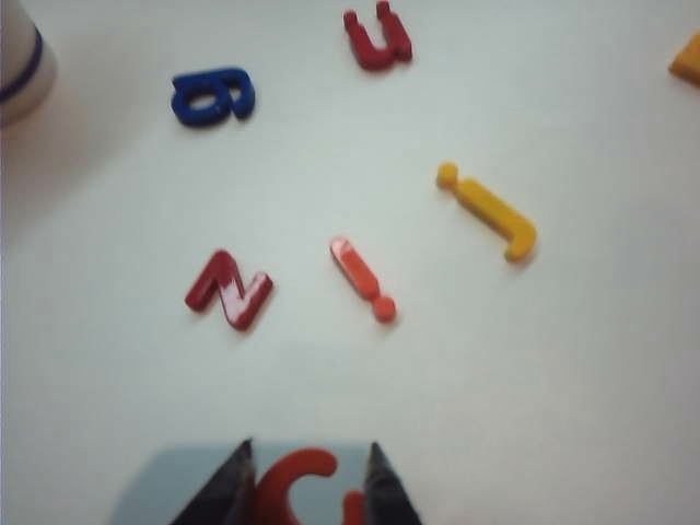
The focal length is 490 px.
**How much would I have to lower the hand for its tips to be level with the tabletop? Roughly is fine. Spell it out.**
Five centimetres.

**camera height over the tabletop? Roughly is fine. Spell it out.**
Fifteen centimetres.

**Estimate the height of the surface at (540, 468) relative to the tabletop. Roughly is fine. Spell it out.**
Zero centimetres.

